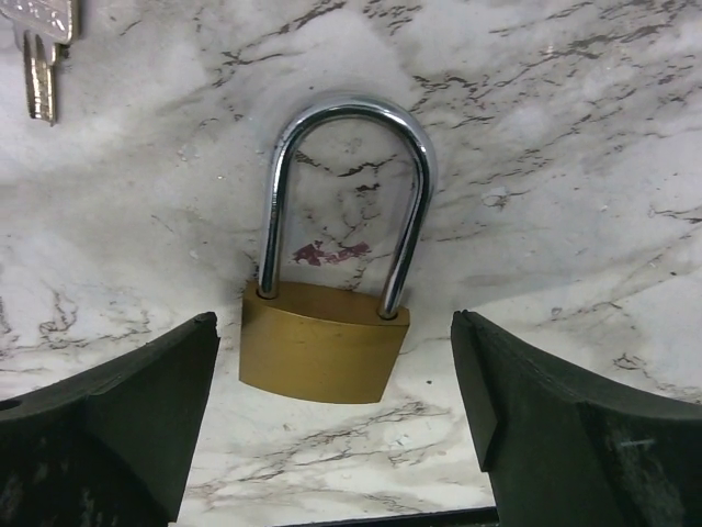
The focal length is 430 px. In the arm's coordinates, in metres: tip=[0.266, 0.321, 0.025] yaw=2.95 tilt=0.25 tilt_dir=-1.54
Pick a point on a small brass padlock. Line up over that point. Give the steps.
Small brass padlock: at (318, 343)
Going straight down, the gripper lands at: (337, 322)
Error right in the picture ≈ -0.006 m
Error up in the picture ≈ -0.002 m
Picture right, in the arm's axes = (cos(yaw), sin(yaw)) = (cos(2.95), sin(2.95)) = (-0.982, 0.190)
Picture up, in the arm's axes = (-sin(yaw), cos(yaw)) = (-0.190, -0.982)
Move = error right × picture right + error up × picture up = -0.006 × (-0.982, 0.190) + (-0.002) × (-0.190, -0.982) = (0.006, 0.001) m
Goal = tip + move = (0.266, 0.321) + (0.006, 0.001) = (0.272, 0.322) m
Distance to move = √(0.006² + 0.001²) = 0.006 m
Lined up before the move (within 0.02 m)? 0.006 < 0.02, so yes
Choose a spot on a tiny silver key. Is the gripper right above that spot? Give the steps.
Tiny silver key: at (45, 22)
Going straight down, the gripper lands at: (337, 322)
Error right in the picture ≈ -0.067 m
Error up in the picture ≈ 0.092 m
Picture right, in the arm's axes = (cos(yaw), sin(yaw)) = (cos(2.95), sin(2.95)) = (-0.982, 0.190)
Picture up, in the arm's axes = (-sin(yaw), cos(yaw)) = (-0.190, -0.982)
Move = error right × picture right + error up × picture up = -0.067 × (-0.982, 0.190) + 0.092 × (-0.190, -0.982) = (0.048, -0.103) m
Goal = tip + move = (0.266, 0.321) + (0.048, -0.103) = (0.314, 0.218) m
Distance to move = √(0.048² + (-0.103)²) = 0.114 m
Lined up (within 0.02 m)? 0.114 ≥ 0.02, so no
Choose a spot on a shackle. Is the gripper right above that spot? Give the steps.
Shackle: at (381, 112)
Going straight down, the gripper lands at: (337, 322)
Error right in the picture ≈ 0.014 m
Error up in the picture ≈ 0.070 m
Picture right, in the arm's axes = (cos(yaw), sin(yaw)) = (cos(2.95), sin(2.95)) = (-0.982, 0.190)
Picture up, in the arm's axes = (-sin(yaw), cos(yaw)) = (-0.190, -0.982)
Move = error right × picture right + error up × picture up = 0.014 × (-0.982, 0.190) + 0.070 × (-0.190, -0.982) = (-0.027, -0.066) m
Goal = tip + move = (0.266, 0.321) + (-0.027, -0.066) = (0.239, 0.255) m
Distance to move = √((-0.027)² + (-0.066)²) = 0.071 m
Lined up (within 0.02 m)? 0.071 ≥ 0.02, so no
